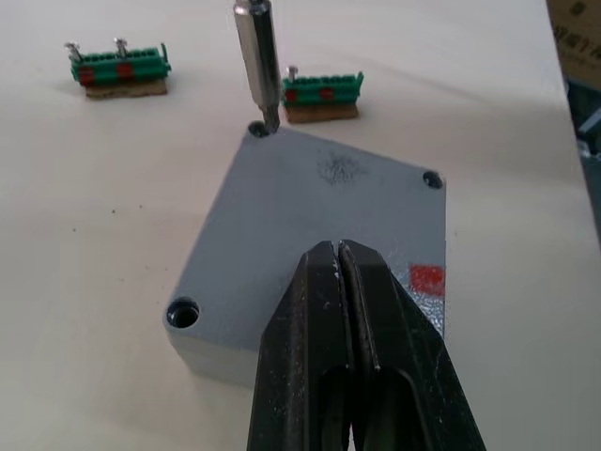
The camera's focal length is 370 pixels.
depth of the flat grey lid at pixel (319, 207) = 0.113 m
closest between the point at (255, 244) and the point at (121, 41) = the point at (255, 244)
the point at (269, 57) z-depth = 0.096 m
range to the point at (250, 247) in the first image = 0.102 m
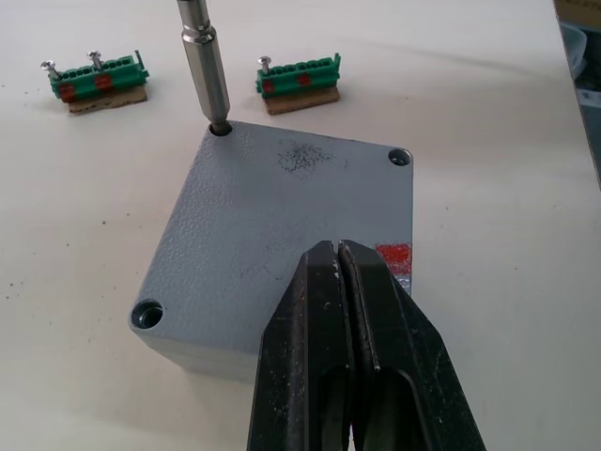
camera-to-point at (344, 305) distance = 0.070 m
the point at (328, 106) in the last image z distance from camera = 0.213 m
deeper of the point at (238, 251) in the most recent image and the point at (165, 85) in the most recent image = the point at (165, 85) in the most recent image
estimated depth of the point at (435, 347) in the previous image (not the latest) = 0.063 m
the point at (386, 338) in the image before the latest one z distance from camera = 0.061 m
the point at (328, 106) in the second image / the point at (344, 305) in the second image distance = 0.165 m
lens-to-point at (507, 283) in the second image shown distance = 0.162 m
